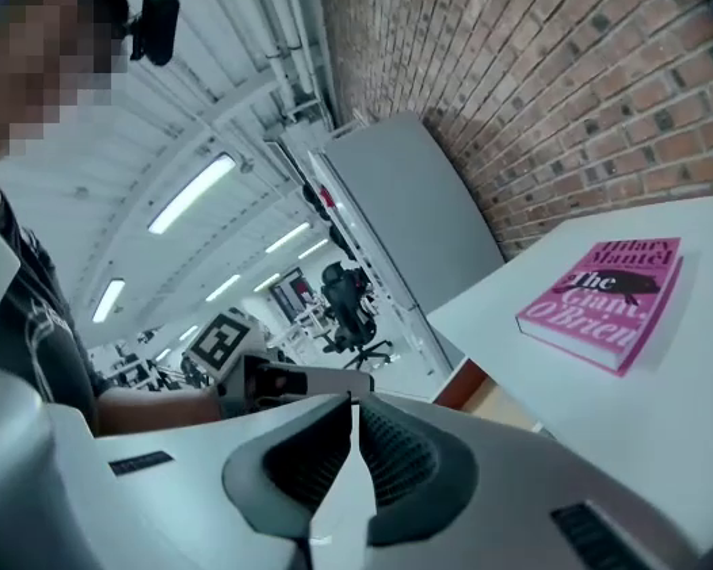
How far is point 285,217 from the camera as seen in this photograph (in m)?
3.69

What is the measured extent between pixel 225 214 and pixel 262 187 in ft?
2.64

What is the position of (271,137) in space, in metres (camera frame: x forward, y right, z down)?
(1.981, -0.971, -1.715)

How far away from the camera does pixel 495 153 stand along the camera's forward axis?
675 mm

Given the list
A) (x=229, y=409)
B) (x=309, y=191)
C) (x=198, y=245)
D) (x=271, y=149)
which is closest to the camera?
(x=229, y=409)

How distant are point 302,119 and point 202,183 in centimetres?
127.8

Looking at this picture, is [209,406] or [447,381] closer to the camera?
[209,406]

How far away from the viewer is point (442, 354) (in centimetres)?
96.0

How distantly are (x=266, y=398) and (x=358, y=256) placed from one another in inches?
53.78

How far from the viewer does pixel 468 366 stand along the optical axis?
1.691ft

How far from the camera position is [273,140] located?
1990mm

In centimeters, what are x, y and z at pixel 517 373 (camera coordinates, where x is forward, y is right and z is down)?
(21.5, 21.0, 11.4)

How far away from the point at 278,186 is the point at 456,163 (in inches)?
130.79

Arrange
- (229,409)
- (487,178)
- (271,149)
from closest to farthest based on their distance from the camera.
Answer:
(229,409) < (487,178) < (271,149)

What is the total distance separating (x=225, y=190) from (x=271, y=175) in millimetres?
787

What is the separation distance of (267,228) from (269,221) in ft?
0.44

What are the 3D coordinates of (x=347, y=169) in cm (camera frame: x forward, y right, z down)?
(88.7, -4.0, -53.9)

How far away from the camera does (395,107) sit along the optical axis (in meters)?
1.07

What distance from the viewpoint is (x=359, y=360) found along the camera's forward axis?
232.0 centimetres

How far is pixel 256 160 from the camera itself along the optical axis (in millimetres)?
2476

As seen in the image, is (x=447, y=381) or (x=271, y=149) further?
(x=271, y=149)

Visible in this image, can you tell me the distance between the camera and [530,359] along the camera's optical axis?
215 millimetres

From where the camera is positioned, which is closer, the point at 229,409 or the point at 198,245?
the point at 229,409
